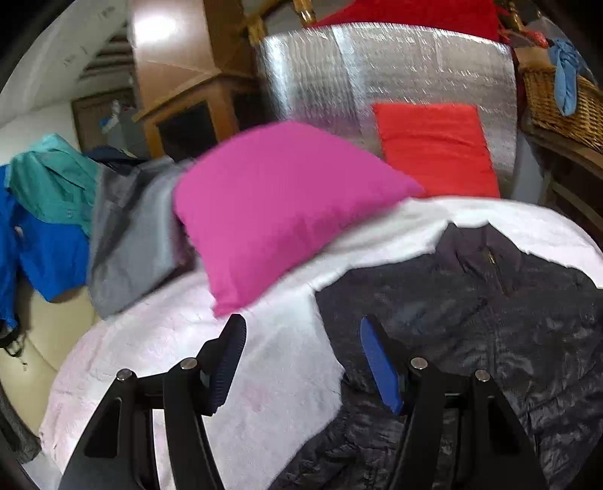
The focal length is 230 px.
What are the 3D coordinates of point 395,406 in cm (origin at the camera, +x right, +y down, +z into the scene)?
(3.1, 5.0, 6.1)

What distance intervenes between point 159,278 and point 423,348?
17.89 inches

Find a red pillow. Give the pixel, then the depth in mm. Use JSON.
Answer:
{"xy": [433, 151], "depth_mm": 563}

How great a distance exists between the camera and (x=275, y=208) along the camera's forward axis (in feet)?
1.08

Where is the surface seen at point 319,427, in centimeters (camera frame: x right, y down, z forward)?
(1.7, 17.0, 18.5)

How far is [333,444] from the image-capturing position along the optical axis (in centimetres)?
13.4

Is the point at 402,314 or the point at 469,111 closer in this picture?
the point at 402,314

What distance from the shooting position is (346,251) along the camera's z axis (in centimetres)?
42.5

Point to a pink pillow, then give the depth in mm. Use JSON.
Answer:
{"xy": [275, 204], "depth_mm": 332}

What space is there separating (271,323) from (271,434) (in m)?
0.16

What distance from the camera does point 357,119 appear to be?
0.69 m

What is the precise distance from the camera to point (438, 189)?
541mm

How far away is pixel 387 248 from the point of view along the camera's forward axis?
0.41m

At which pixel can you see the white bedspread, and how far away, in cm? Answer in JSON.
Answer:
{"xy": [264, 377], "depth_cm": 24.3}

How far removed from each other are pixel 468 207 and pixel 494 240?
0.20 meters

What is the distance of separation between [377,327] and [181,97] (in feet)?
2.66

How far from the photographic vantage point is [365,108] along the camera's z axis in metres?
0.66

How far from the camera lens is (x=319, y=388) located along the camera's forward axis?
0.22m

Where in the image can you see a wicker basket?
(542, 94)

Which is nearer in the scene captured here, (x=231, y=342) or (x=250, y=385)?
(x=231, y=342)

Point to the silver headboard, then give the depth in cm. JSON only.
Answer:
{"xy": [377, 72], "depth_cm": 55.5}

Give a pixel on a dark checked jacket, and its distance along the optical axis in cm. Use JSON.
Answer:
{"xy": [490, 324], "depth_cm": 19.9}

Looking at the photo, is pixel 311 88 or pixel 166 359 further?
pixel 311 88
